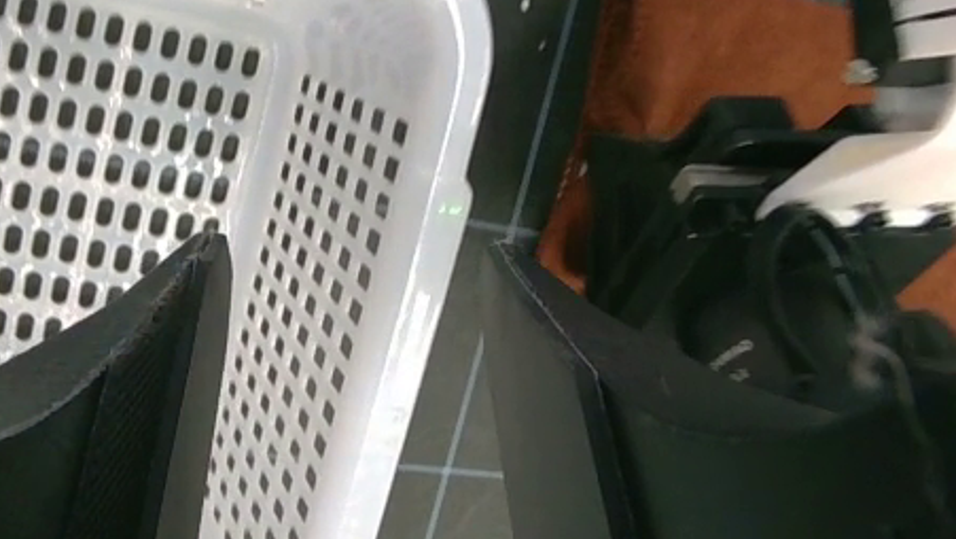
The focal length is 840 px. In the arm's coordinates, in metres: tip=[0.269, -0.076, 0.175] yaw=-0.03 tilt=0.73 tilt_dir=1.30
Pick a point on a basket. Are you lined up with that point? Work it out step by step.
Basket: pixel (24, 35)
Spot straight below the gripper: (268, 133)
Offset right in the picture: about -0.080 m
Offset up in the picture: about 0.035 m
Picture right, in the arm's axes = (cos(yaw), sin(yaw)) = (cos(-0.03), sin(-0.03)) = (1.000, -0.030)
Picture up, in the arm's axes = (-sin(yaw), cos(yaw)) = (0.030, 1.000)
Move = offset right * picture right + offset up * picture up = -0.080 * (1.000, -0.030) + 0.035 * (0.030, 1.000) = (-0.079, 0.037) m
New position = tip + move = (0.269, -0.076) + (-0.079, 0.037) = (0.190, -0.039) m
Length of the move = sqrt((-0.079)^2 + 0.037^2) = 0.087 m
Lined up (within 0.02 m)? 0.087 >= 0.02, so no
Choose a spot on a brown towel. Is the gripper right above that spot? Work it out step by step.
Brown towel: pixel (689, 35)
Spot straight below the gripper: (268, 133)
Offset right in the picture: about 0.159 m
Offset up in the picture: about 0.035 m
Picture right, in the arm's axes = (cos(yaw), sin(yaw)) = (cos(-0.03), sin(-0.03)) = (1.000, -0.030)
Picture up, in the arm's axes = (-sin(yaw), cos(yaw)) = (0.030, 1.000)
Move = offset right * picture right + offset up * picture up = 0.159 * (1.000, -0.030) + 0.035 * (0.030, 1.000) = (0.160, 0.030) m
New position = tip + move = (0.269, -0.076) + (0.160, 0.030) = (0.429, -0.046) m
Length of the move = sqrt(0.160^2 + 0.030^2) = 0.163 m
Lined up (within 0.02 m)? 0.163 >= 0.02, so no
